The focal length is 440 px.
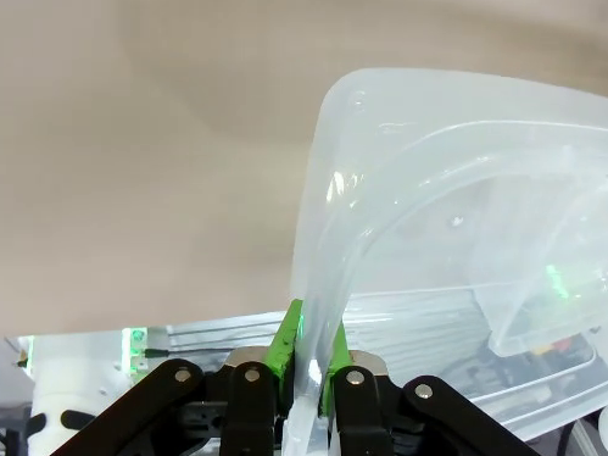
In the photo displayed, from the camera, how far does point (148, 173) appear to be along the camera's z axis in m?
0.29

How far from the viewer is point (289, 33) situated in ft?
0.84

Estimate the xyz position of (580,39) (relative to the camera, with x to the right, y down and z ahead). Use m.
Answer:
(0.233, -0.155, 0.296)

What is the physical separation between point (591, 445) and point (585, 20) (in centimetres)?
94.3

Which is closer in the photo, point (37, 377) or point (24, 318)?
point (24, 318)

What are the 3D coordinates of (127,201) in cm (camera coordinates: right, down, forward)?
(-12.9, -1.9, 30.5)

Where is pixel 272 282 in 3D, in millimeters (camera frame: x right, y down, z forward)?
(-28, 48, 391)

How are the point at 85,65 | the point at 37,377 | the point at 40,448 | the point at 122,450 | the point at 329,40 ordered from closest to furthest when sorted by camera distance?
the point at 122,450 → the point at 85,65 → the point at 329,40 → the point at 40,448 → the point at 37,377

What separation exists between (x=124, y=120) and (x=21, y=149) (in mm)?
80

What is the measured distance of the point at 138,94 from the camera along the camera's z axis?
0.26 meters

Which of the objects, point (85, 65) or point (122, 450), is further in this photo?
point (85, 65)

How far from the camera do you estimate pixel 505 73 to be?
304 mm

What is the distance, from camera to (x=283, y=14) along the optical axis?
246mm

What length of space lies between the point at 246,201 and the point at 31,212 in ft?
0.55

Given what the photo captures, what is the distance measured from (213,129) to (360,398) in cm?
22.4

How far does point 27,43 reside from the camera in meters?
0.21

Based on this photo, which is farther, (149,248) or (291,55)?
(149,248)

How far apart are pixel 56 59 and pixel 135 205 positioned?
0.12 metres

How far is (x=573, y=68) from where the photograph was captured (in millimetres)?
313

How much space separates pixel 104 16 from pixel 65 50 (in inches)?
1.31

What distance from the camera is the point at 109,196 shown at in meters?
0.30

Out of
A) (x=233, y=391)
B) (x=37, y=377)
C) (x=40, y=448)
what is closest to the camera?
(x=233, y=391)

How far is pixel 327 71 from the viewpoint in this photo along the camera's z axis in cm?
27.6
